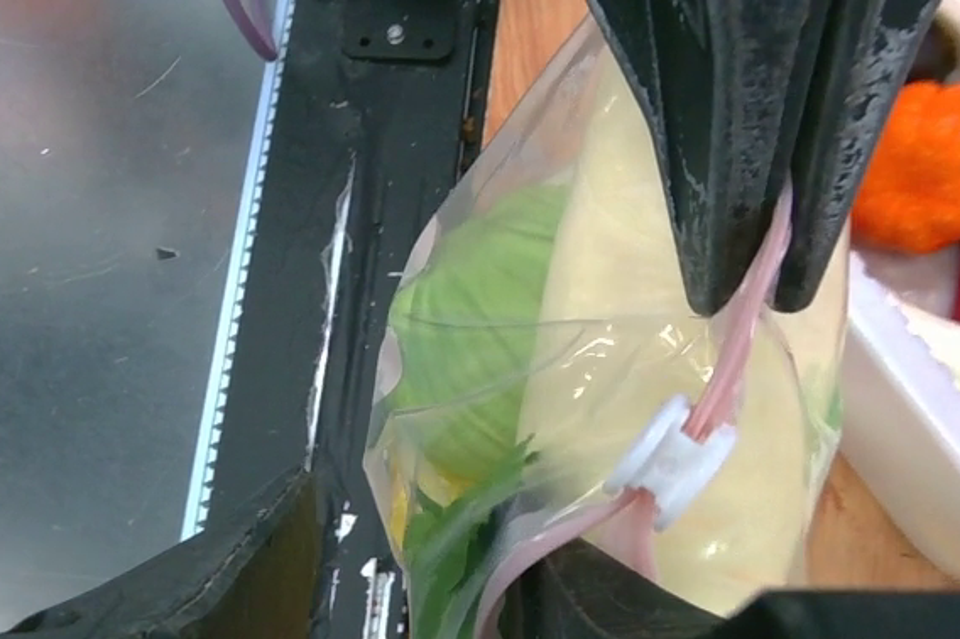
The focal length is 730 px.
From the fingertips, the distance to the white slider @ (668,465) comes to 6 cm.
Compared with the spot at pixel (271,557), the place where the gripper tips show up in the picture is higher.
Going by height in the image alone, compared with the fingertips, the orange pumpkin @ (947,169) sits higher.
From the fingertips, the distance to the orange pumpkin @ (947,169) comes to 33 cm.
